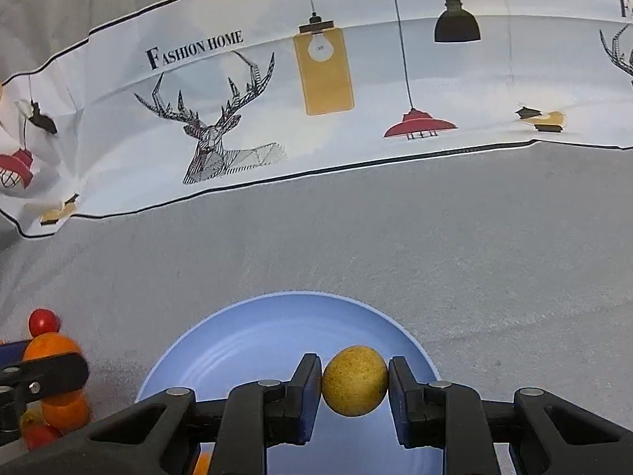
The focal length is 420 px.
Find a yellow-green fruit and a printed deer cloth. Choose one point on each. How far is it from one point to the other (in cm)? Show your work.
Yellow-green fruit: at (354, 378), depth ≈ 13.1 cm
Printed deer cloth: at (305, 69), depth ≈ 47.2 cm
Difference in the image plane ≈ 28.8 cm
Depth difference = 47.2 − 13.1 = 34.1 cm
Straight-line distance = √(difference in the image plane² + depth difference²) = √(28.8² + 34.1²) = 44.6 cm
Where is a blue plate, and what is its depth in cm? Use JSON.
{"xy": [259, 338], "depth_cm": 28.7}
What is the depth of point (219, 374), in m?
0.273
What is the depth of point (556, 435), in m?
0.069
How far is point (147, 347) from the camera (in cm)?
30.1
